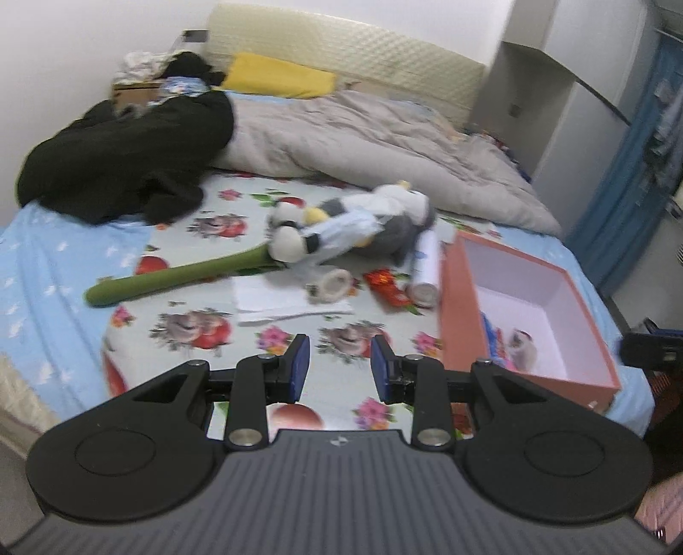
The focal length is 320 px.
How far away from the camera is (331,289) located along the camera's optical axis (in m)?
0.543

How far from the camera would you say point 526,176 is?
187.5 cm

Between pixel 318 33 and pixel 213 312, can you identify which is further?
pixel 318 33

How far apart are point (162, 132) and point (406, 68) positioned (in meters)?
1.739

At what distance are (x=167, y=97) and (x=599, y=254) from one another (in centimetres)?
306.7

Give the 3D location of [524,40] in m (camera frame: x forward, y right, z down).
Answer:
(1.349, 1.139, -1.414)

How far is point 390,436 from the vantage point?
0.196 feet

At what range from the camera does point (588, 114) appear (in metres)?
1.485

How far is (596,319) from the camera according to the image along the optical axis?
2.326 feet

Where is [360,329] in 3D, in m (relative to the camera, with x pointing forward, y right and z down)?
(0.516, 0.031, 0.101)

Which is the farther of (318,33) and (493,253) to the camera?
(318,33)

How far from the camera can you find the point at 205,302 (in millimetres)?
475

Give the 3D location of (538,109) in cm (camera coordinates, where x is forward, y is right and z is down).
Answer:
(176.0, 141.4, -113.3)

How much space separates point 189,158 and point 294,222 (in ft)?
1.030

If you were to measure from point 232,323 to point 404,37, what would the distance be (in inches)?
79.21

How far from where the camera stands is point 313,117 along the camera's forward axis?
1121 millimetres

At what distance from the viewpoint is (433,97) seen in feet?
6.108

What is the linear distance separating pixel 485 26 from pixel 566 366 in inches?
87.60

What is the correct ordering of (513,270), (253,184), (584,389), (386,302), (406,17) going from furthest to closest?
(406,17)
(253,184)
(513,270)
(386,302)
(584,389)

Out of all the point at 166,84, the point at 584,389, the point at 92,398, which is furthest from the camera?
the point at 166,84

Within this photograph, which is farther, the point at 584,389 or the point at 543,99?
the point at 543,99

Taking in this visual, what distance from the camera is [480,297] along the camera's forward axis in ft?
2.136

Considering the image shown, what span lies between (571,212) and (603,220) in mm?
305
